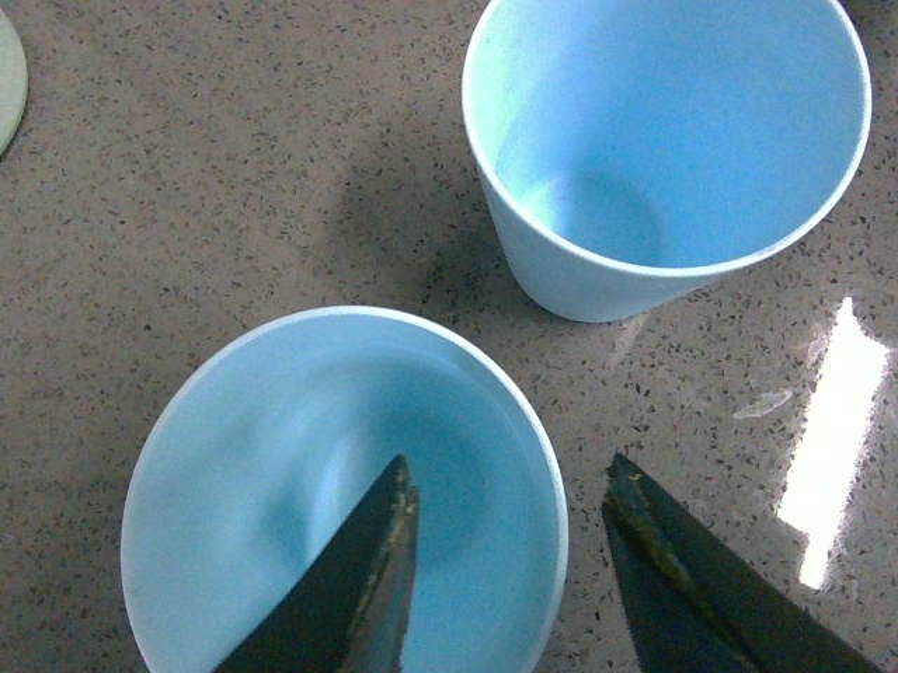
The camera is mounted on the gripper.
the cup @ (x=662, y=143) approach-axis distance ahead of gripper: 98 millimetres
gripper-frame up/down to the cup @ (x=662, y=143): 38 millimetres up
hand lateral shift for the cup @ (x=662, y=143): 56 millimetres to the right
